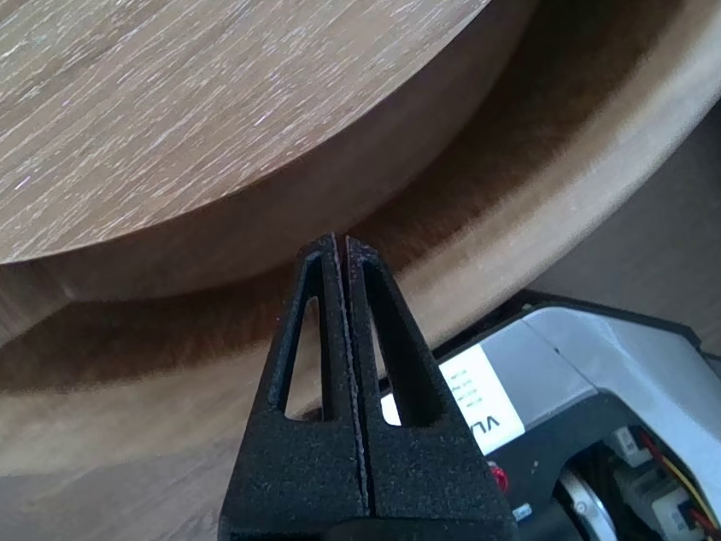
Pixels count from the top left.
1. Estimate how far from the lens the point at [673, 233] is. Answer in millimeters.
Depth: 821 mm.
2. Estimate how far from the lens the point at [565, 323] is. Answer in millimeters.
Depth: 531 mm.
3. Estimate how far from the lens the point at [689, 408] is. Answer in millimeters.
Depth: 588 mm.
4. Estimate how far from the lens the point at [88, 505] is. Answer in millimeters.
Depth: 717 mm.
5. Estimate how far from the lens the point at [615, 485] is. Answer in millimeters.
Depth: 706 mm.
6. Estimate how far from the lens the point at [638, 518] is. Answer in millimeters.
Depth: 700 mm.
